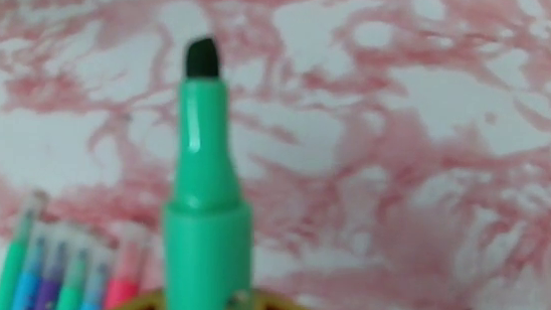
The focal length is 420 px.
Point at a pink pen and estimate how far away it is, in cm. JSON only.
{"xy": [128, 269], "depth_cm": 22.4}
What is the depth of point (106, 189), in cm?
26.0
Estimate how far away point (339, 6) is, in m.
0.294
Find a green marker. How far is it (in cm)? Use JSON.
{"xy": [208, 216], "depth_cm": 5.7}
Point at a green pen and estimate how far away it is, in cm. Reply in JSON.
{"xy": [35, 203], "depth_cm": 26.1}
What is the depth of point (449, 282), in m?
0.192
